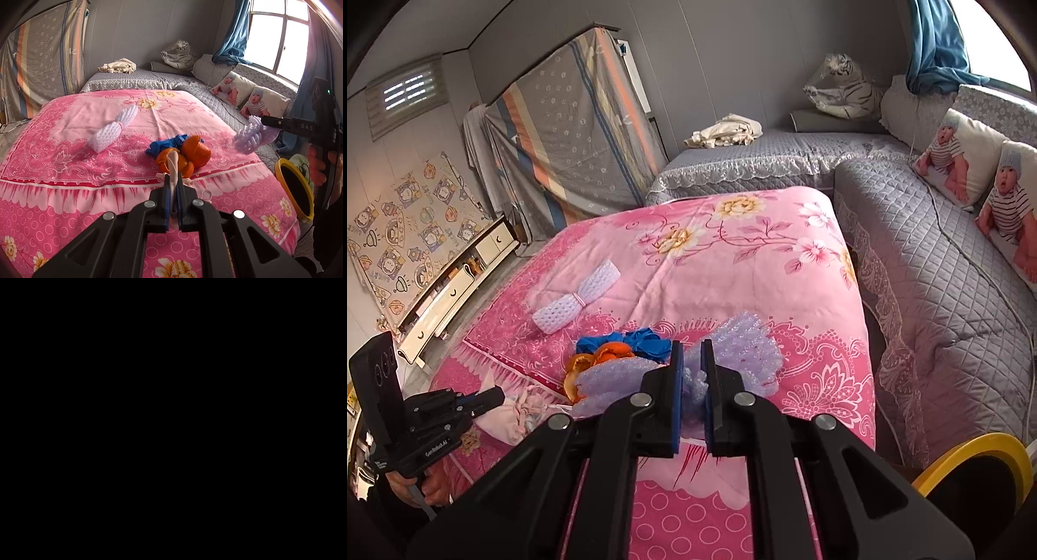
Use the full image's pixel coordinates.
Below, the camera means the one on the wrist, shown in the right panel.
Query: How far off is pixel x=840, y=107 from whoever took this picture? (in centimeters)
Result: Roughly 132.9 centimeters.
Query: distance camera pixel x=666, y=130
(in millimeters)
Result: Roughly 2026 millimeters.
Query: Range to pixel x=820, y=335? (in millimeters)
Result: Looks like 236 millimeters.
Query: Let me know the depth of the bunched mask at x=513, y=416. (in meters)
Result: It's about 0.184 meters away.
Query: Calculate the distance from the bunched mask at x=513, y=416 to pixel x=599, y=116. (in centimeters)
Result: Roughly 195.9 centimeters.
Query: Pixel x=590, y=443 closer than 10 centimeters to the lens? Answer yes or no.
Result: yes
